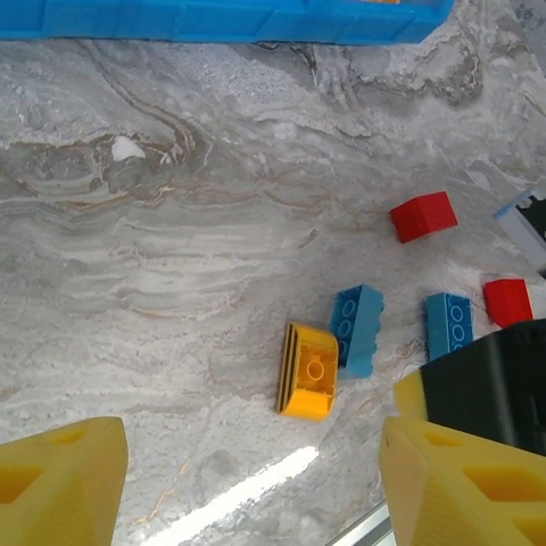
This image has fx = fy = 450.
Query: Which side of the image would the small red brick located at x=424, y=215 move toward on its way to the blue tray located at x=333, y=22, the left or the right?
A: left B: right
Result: A
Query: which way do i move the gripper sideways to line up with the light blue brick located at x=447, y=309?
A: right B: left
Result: A
